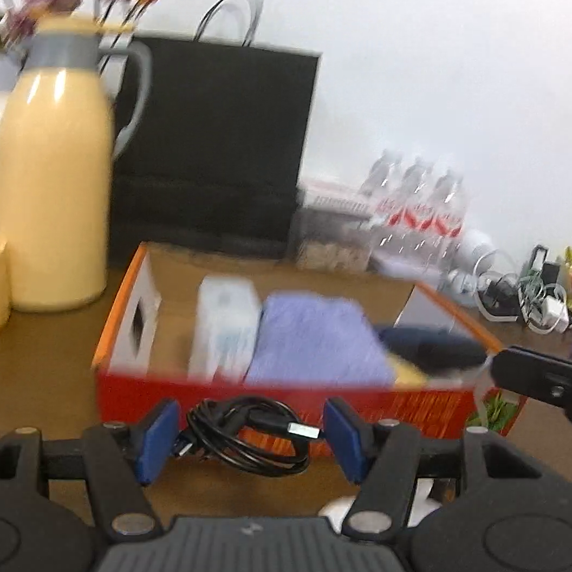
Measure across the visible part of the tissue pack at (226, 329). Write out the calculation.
True size ≈ 4.4 cm
Edge pixels: (195, 326), (257, 333)
Size in pixels = √((257 - 195)² + (333 - 326)²) = 62 px
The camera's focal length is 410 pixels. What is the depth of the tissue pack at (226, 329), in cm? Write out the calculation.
Distance = focal length · true size / size in pixels = 410 · 4.4 / 62 = 29.1 cm
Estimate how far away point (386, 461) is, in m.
0.083
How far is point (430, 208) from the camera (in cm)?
62.0
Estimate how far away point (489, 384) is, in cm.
25.7
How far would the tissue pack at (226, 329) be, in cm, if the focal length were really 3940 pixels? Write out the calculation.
Distance = focal length · true size / size in pixels = 3940 · 4.4 / 62 = 279.6 cm
